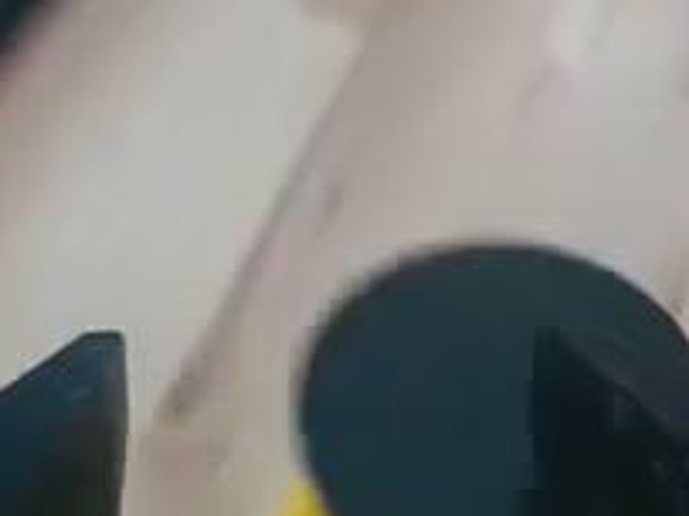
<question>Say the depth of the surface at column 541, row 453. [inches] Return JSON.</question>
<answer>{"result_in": 4.2}</answer>
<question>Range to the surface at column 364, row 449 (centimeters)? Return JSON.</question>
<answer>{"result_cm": 12.3}</answer>
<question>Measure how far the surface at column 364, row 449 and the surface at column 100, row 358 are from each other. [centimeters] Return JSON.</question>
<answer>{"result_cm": 3.8}</answer>
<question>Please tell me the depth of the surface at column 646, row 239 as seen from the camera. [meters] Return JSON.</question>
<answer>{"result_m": 0.248}</answer>
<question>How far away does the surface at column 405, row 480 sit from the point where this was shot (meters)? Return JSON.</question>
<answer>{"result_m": 0.121}</answer>
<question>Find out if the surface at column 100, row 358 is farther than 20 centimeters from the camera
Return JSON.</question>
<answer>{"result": false}</answer>
